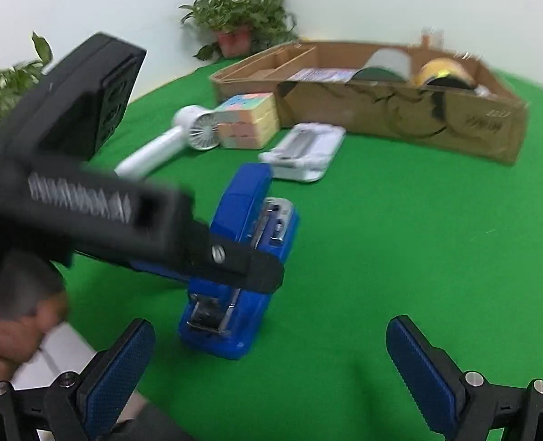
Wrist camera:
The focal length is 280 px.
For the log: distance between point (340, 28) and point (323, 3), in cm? 12.6
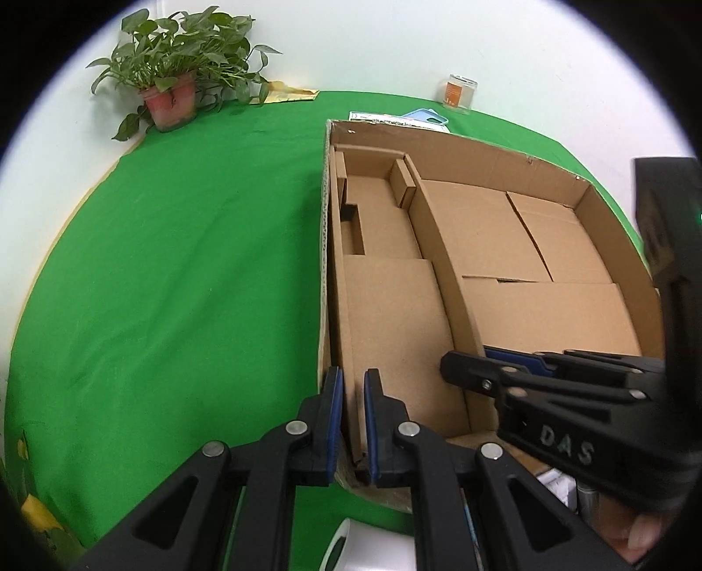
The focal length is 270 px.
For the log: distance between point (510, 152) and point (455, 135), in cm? 9.0
